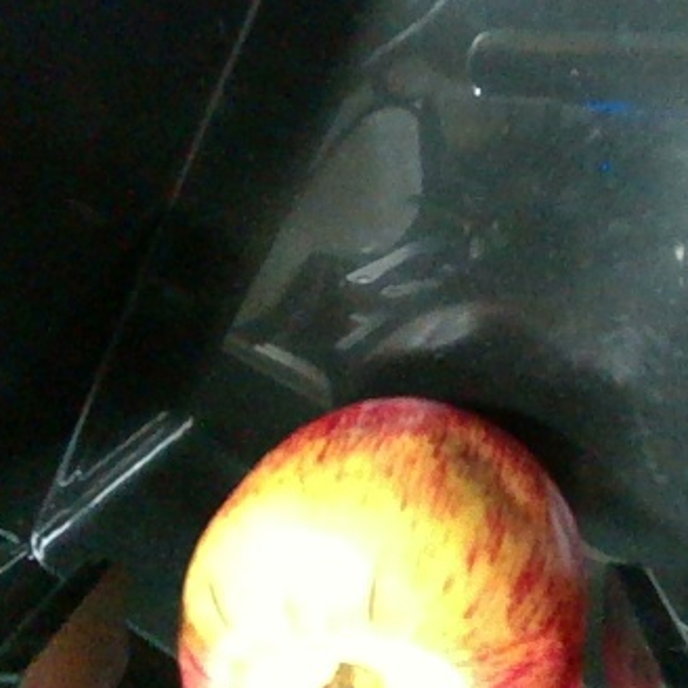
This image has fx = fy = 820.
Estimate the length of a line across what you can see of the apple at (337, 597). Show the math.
True span ≈ 6.9 cm
Edge pixels: (183, 597), (588, 597)
Span in the image = 588 - 183 = 405 px
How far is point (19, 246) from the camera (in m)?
0.145
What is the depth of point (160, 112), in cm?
16.1
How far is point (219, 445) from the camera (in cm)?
20.0
